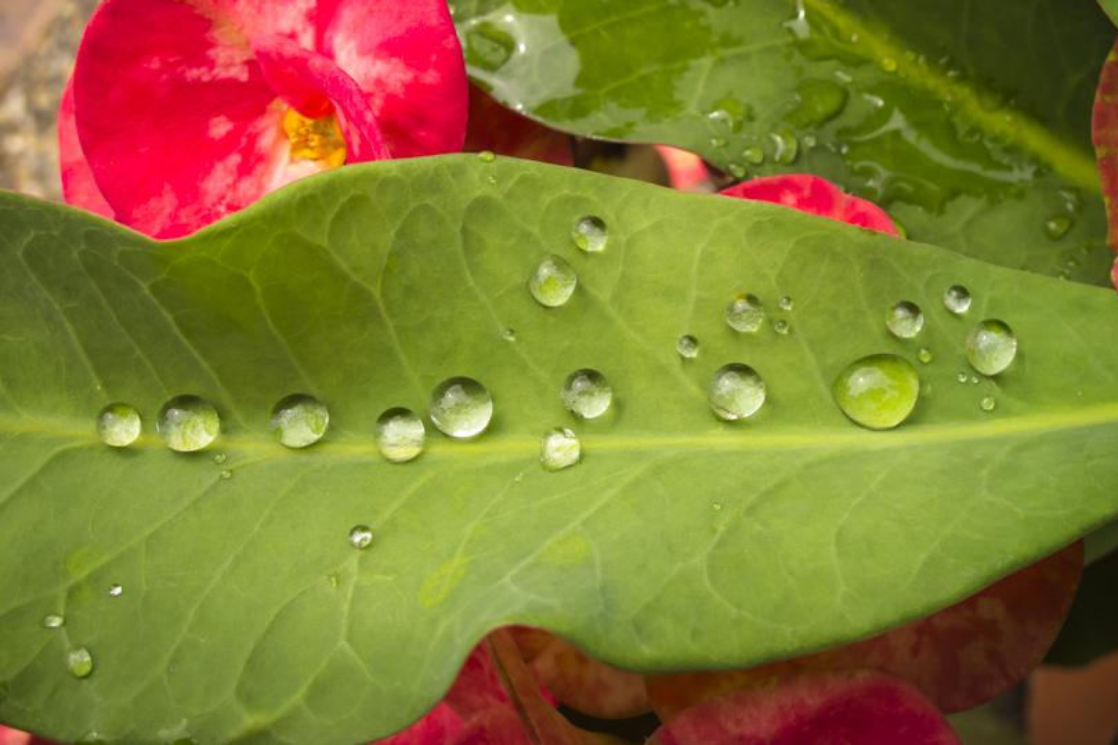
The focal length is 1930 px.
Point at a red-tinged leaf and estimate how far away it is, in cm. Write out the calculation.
Location: (926, 647)
Opposite edges: (652, 705), (1067, 610)
Apparent size = sqrt((1067 - 652)^2 + (705 - 610)^2) = 426 px
Actual size ≈ 3.1 cm
Distance = focal length * actual size / apparent size = 1930 * 3.1 / 426 = 14.0 cm
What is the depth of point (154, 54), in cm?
13.4
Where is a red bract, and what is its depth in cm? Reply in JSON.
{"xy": [261, 51], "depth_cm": 13.1}
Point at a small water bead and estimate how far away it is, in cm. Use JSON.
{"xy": [878, 391], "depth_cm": 12.7}
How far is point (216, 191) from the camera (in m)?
0.140
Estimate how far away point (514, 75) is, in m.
0.150
